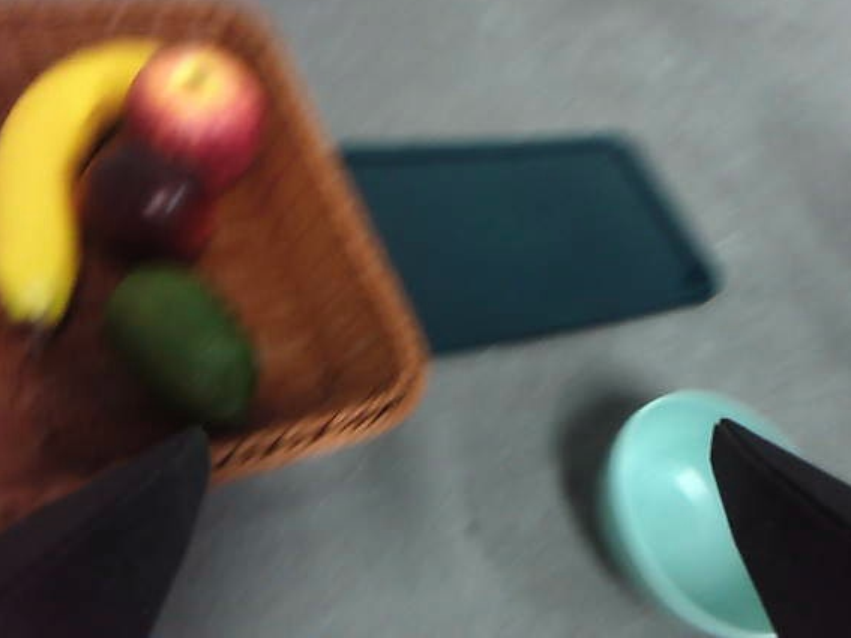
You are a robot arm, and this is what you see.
Sanity check: how long is the avocado really? (in cm) Tell me briefly. At its longest, the avocado measures roughly 7.7 cm.
What's the z-distance of the brown wicker basket from the camera? (in cm) Tell me briefly. From the lens, the brown wicker basket is about 37.5 cm away.
The avocado located at 173,331 is how far from the yellow fruit located at 72,101? (in cm) Tell me briefly. The yellow fruit located at 72,101 and the avocado located at 173,331 are 14.8 cm apart.
depth from camera for the avocado
(in cm) Tell me briefly. In this image, the depth of the avocado is roughly 28.9 cm.
